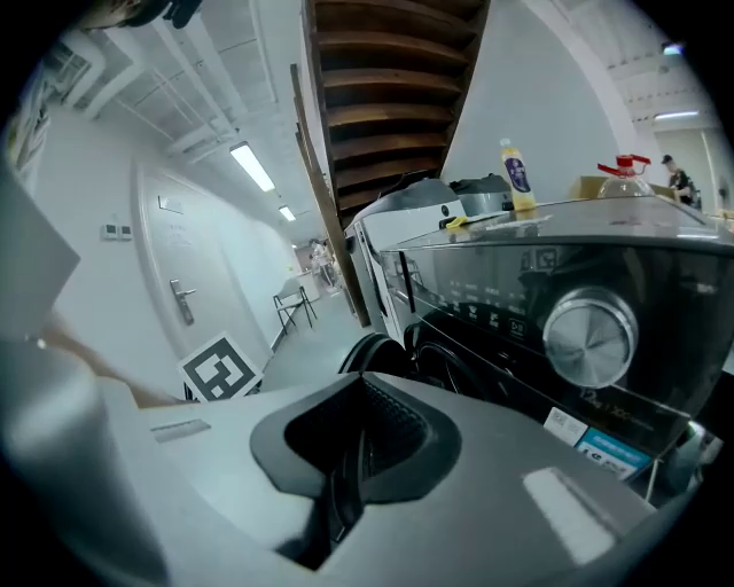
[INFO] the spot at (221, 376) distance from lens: 12.2 centimeters
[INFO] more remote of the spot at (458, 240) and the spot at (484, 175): The spot at (484, 175)
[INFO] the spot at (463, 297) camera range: 18.7 centimeters
